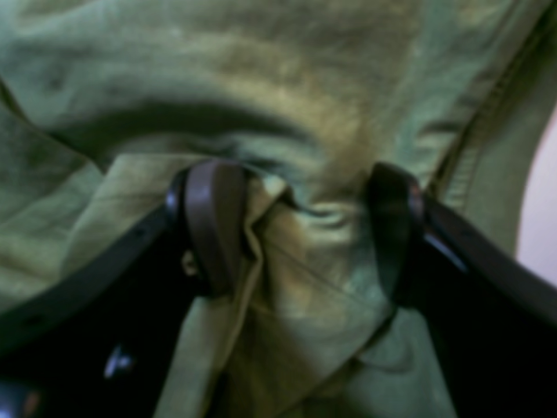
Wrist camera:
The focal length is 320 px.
(1) the depth at the t-shirt at 283,86?
Solution: Estimated at 10.6 centimeters.
(2) Estimate the camera's range to the spot at pixel 296,31.
Solution: I'd estimate 10.5 centimeters.
(3) Is the camera closer to the spot at pixel 24,185 than to the spot at pixel 217,315?
Solution: no
(4) How far into the scene is the spot at pixel 524,116, counting from the camera?
Solution: Close to 9.4 centimeters.
(5) In three-dimensional space, how far apart are the spot at pixel 507,171 and the t-shirt at 283,86?
Solution: Close to 7.8 centimeters.
(6) From the spot at pixel 517,273, how far is the spot at pixel 24,185?
Solution: roughly 15.7 centimeters
